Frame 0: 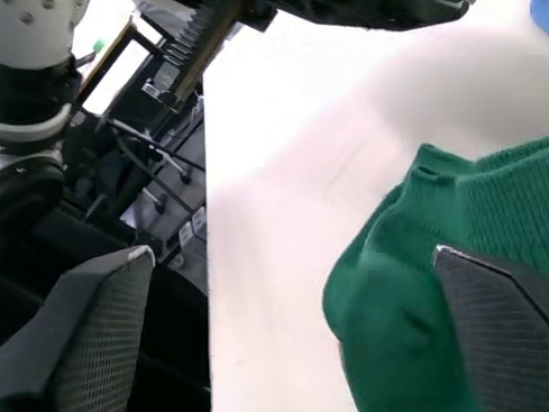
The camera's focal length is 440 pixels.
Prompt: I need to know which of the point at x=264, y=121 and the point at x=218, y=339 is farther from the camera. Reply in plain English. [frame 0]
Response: I think the point at x=264, y=121.

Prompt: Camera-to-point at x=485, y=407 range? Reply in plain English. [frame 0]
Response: 8.0 cm.

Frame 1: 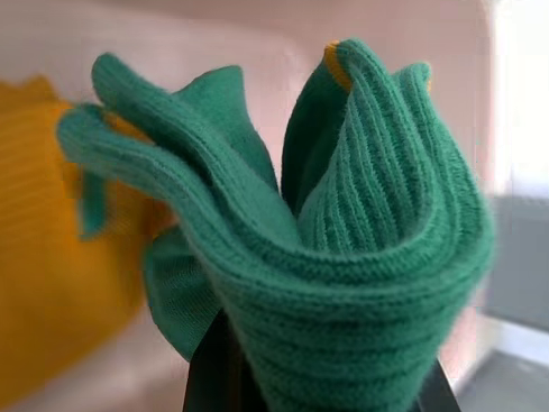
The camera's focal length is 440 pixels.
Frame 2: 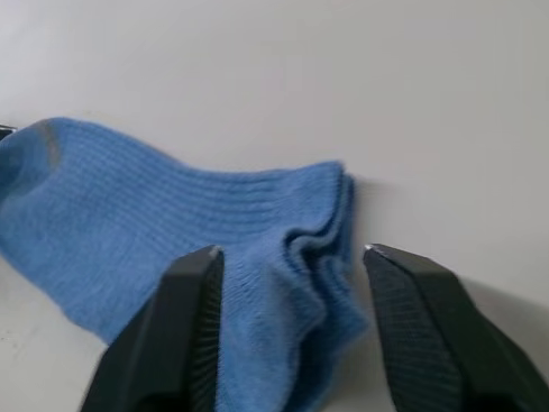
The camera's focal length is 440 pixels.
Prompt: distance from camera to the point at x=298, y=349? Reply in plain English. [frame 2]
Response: 10.9 cm from the camera.

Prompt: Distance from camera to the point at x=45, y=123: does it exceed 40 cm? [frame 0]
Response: No

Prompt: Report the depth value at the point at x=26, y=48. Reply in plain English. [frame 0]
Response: It's 20.4 cm away.

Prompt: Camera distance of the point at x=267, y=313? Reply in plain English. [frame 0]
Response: Looks like 25.0 cm.

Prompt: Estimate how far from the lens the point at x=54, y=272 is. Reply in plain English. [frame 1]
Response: The camera is 13.0 cm from the point at x=54, y=272.

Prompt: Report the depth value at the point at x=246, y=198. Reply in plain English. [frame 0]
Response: Maybe 33.9 cm.

